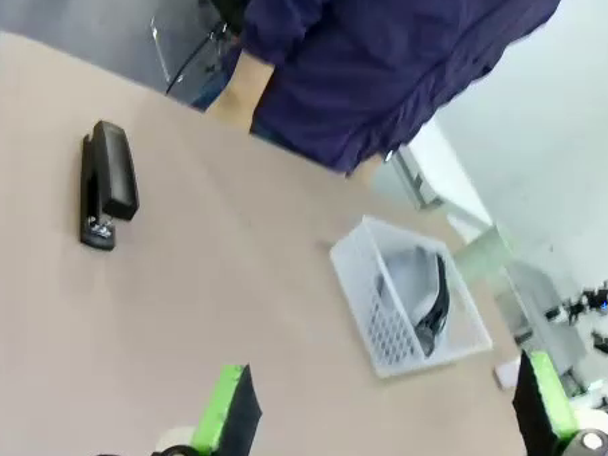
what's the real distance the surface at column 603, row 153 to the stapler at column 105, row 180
approximately 3.81 m
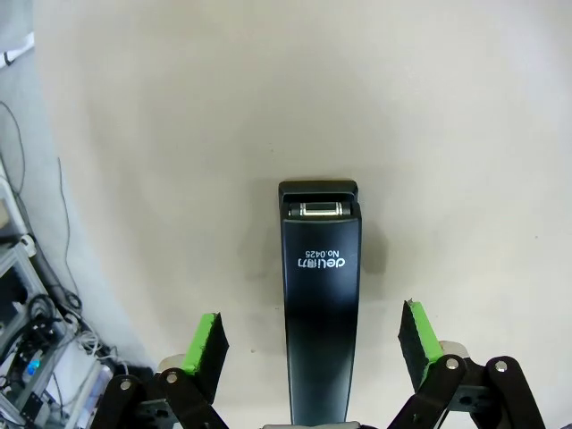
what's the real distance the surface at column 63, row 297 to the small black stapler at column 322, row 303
approximately 1.62 m
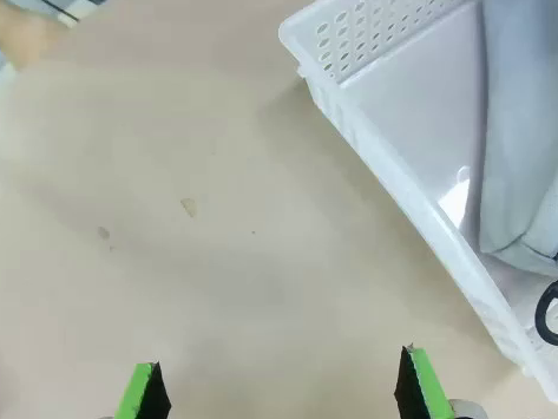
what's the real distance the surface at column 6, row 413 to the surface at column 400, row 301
approximately 0.29 m
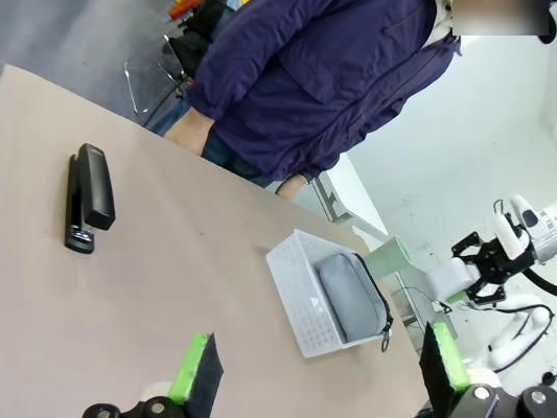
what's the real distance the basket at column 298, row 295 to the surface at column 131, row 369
approximately 0.34 m
